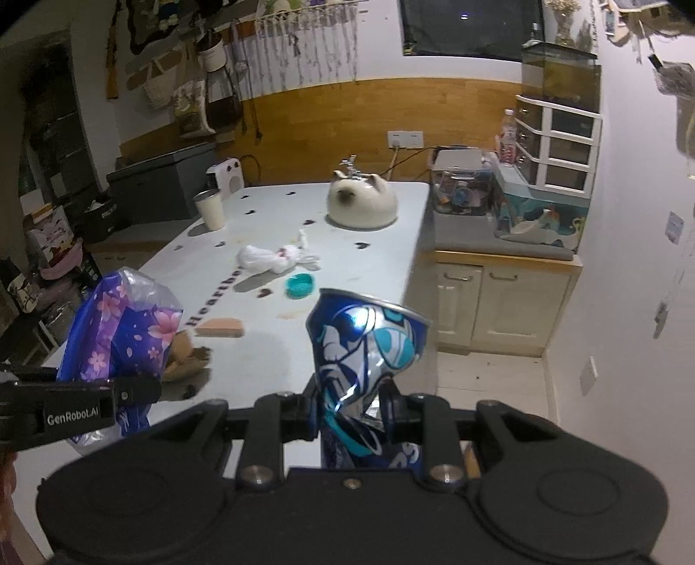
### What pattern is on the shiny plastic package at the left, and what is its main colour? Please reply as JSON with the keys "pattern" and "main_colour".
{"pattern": "pink flowers", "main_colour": "purple-blue"}

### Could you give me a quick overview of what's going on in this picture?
A black gripper is holding a dented metal can in a cluttered room with a long white table. The table has a few loose items on it and a rounded, animal-like object at the far end, with bags hanging on the wall behind. To the right are low pale cabinets and a stack of drawers with a white frame.

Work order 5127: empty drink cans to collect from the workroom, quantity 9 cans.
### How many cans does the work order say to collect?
9 cans

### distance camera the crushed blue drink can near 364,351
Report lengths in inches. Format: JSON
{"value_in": 4.5}

